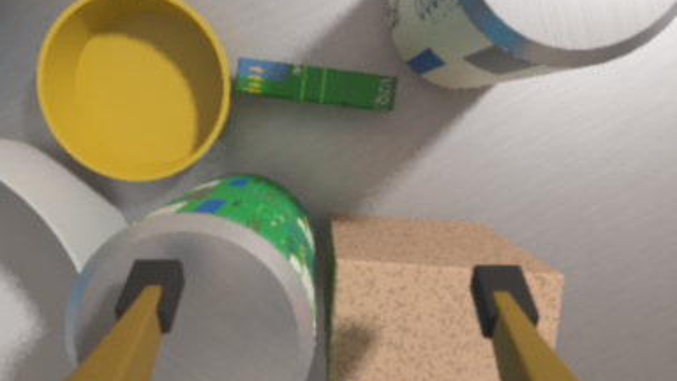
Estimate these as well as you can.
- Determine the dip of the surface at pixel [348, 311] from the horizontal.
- 0°
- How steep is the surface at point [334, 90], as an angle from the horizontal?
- 0°
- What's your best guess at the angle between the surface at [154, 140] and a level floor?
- 0°
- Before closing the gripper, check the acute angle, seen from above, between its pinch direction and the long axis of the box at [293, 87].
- 6°
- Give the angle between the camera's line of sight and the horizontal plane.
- 83°
